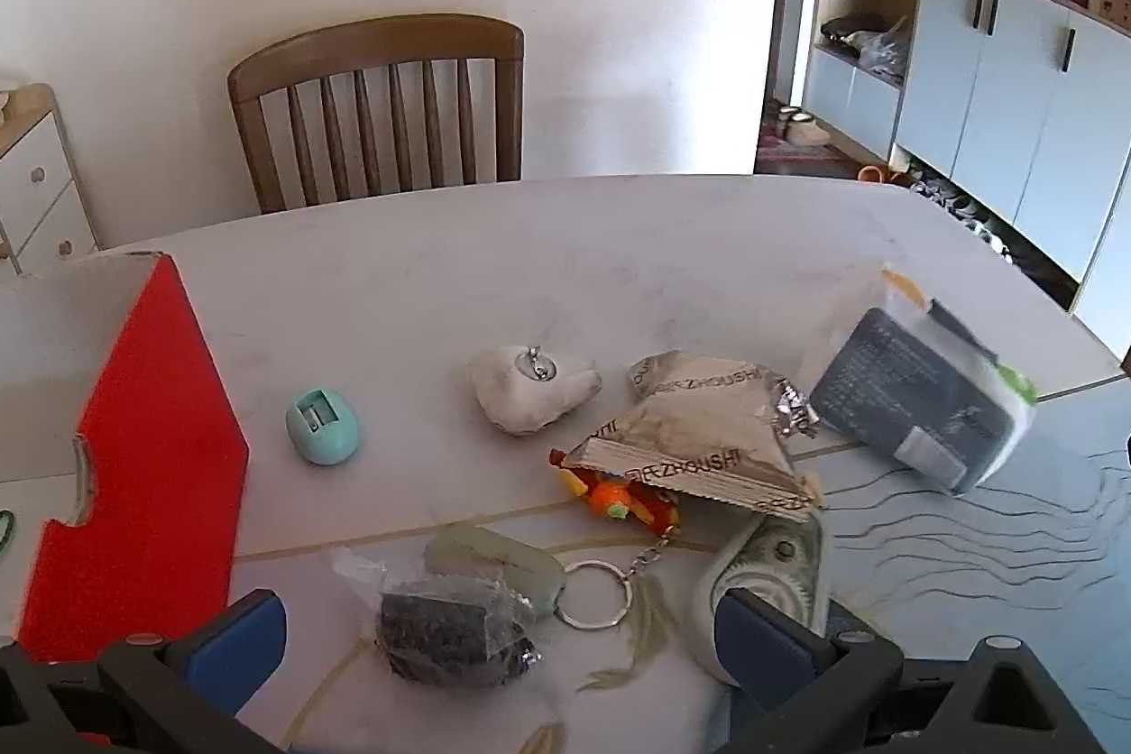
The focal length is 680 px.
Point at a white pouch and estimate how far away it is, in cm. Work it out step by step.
Position in the image: (532, 386)
Endpoints: (477, 402), (590, 365)
Apparent size = √((590 − 477)² + (402 − 365)²) = 119 px
Physical size ≈ 5.3 cm
Distance = focal length × physical size ÷ apparent size = 680 × 5.3 ÷ 119 = 30.3 cm
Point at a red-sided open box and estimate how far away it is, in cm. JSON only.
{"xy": [140, 464], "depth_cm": 18.5}
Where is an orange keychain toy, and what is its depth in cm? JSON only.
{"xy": [618, 503], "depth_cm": 25.2}
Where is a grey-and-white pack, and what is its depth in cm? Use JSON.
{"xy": [915, 397], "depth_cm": 26.4}
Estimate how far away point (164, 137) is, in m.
0.96
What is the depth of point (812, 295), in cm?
37.5
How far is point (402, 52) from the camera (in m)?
0.90
